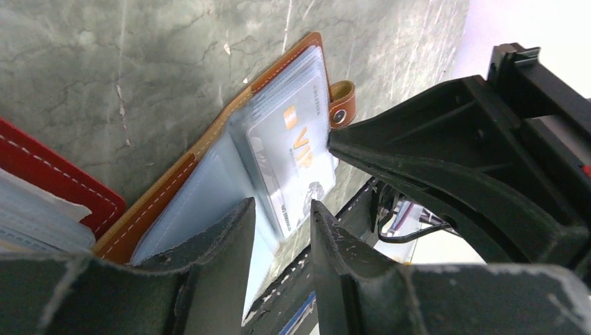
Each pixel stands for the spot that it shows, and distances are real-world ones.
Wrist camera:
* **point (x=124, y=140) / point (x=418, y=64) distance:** 0.336 meters
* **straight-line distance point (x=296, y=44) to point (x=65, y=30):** 0.105 meters
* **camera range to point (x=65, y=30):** 0.080 meters
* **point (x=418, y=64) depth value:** 0.347 meters
